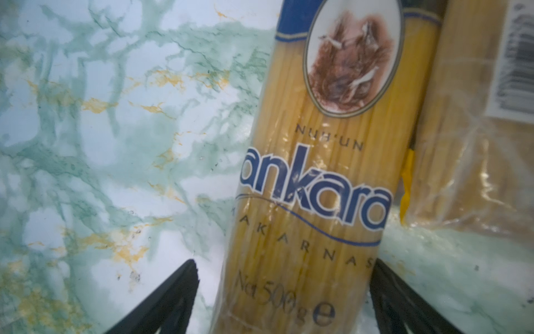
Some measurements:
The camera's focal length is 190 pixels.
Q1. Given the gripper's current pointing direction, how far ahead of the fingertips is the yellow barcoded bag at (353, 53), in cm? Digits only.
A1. 2.4

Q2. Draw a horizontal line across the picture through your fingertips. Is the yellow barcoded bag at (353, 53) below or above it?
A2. above

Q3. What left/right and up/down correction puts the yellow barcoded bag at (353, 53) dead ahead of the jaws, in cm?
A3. 3.0 right and 9.0 up

